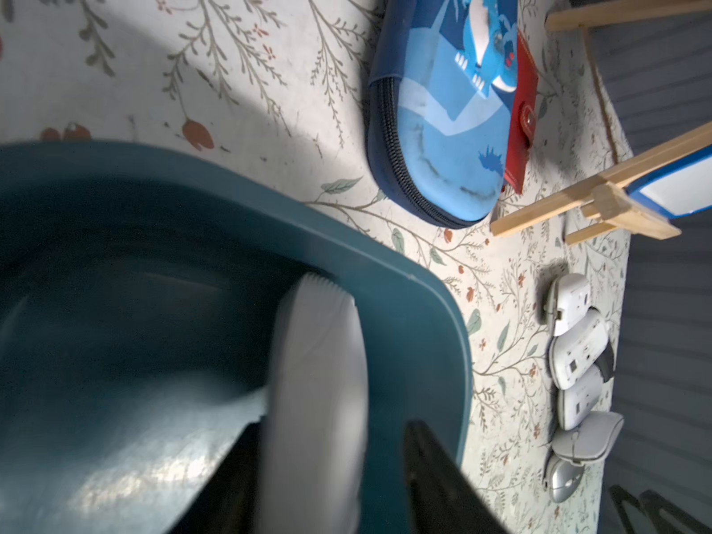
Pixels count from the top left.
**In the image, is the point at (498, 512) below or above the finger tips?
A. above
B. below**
B

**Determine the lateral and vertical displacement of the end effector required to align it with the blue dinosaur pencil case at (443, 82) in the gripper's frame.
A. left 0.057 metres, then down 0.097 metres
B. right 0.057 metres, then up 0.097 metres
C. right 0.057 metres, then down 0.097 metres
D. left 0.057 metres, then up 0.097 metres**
B

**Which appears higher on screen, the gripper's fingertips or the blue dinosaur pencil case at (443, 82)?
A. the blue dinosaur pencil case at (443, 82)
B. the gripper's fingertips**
A

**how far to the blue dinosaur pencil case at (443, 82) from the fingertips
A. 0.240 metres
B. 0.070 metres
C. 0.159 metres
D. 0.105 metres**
C

